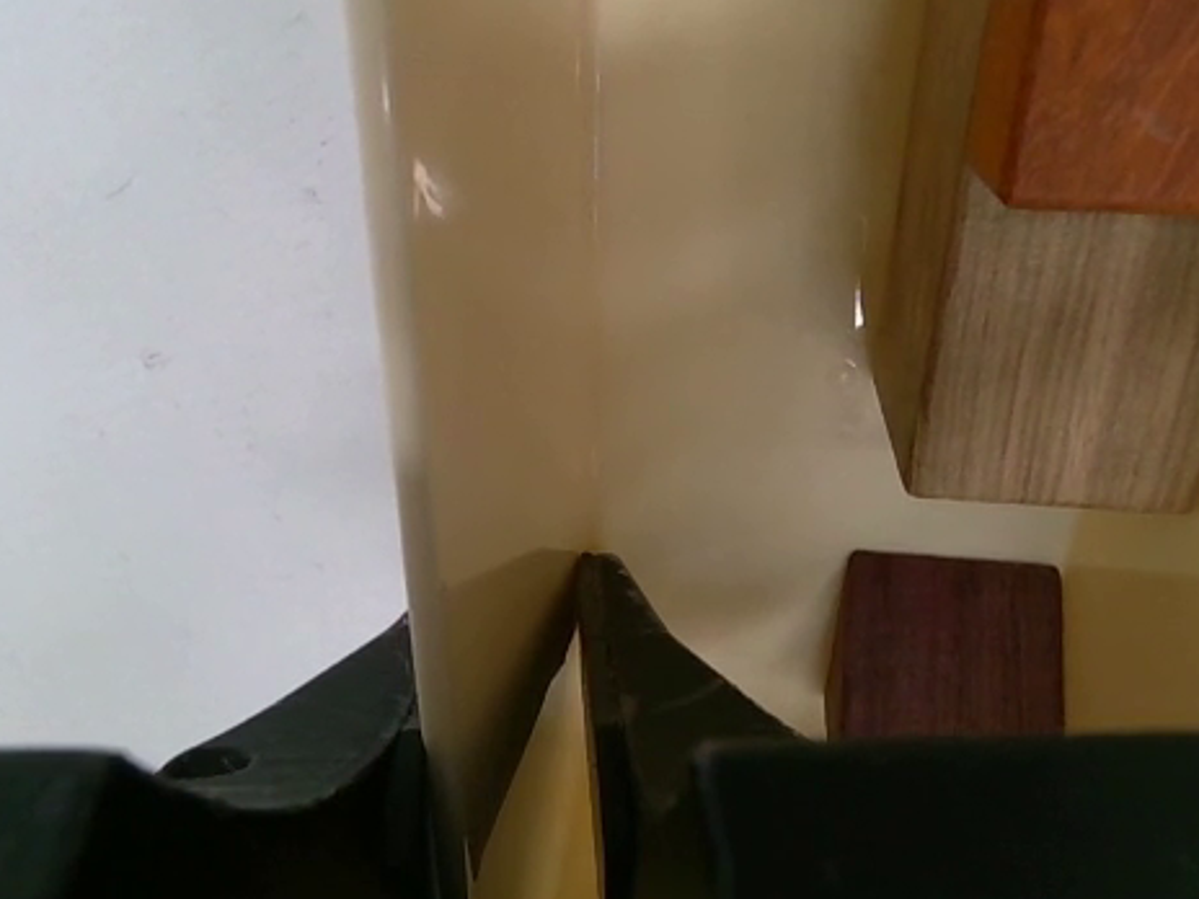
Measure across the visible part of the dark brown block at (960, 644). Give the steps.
Real span ~ 3.2 cm
Endpoints: (835, 644), (1060, 644)
Apparent span = 1060 - 835 = 225 px
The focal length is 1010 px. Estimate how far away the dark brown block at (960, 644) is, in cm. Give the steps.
Depth = focal length * real span / apparent span = 1010 * 3.2 / 225 = 14.4 cm
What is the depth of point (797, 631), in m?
0.168
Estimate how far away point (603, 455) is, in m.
0.163
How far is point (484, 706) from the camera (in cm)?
10.7
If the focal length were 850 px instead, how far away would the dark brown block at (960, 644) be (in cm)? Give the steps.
Depth = focal length * real span / apparent span = 850 * 3.2 / 225 = 12.1 cm
